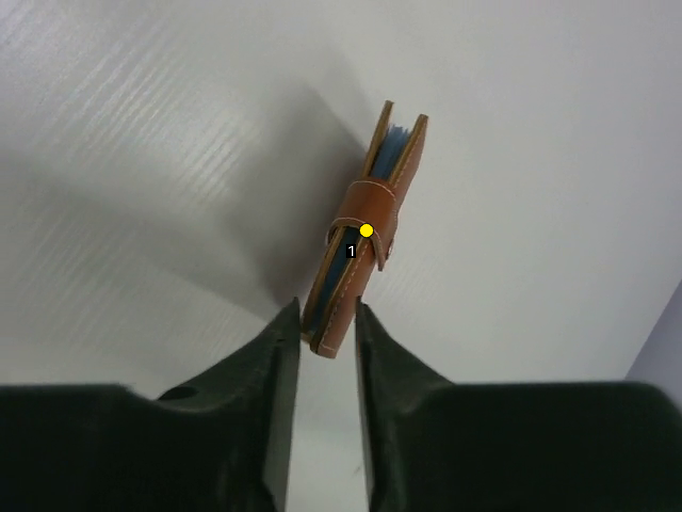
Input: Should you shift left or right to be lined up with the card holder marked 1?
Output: Right
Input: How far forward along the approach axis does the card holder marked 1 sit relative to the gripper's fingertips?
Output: 3.5 cm
